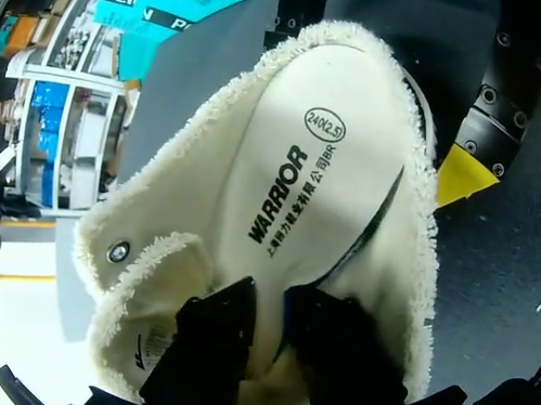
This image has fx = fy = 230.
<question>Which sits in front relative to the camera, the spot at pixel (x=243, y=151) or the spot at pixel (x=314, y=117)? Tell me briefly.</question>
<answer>The spot at pixel (x=314, y=117) is closer.</answer>
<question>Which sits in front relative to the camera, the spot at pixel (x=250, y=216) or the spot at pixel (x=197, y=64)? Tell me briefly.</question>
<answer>The spot at pixel (x=250, y=216) is closer.</answer>
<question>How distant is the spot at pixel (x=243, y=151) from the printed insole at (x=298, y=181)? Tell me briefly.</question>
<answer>Looks like 29 mm.</answer>
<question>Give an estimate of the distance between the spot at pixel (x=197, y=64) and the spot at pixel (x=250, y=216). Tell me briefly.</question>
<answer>Roughly 186 mm.</answer>
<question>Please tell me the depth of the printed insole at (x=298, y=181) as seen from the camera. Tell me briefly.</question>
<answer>I'd say 87 mm.</answer>
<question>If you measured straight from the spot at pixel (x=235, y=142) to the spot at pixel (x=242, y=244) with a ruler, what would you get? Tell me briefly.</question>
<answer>Somewhere around 46 mm.</answer>
